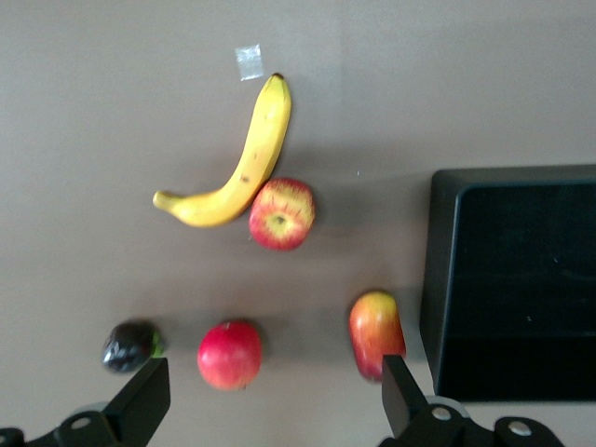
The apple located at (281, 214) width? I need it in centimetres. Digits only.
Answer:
6.1
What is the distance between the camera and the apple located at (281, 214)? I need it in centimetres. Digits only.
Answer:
35.3
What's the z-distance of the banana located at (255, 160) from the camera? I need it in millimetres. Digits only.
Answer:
362
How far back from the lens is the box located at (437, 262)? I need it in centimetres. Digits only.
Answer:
37.2
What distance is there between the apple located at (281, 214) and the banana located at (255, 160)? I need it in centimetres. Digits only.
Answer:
6.1
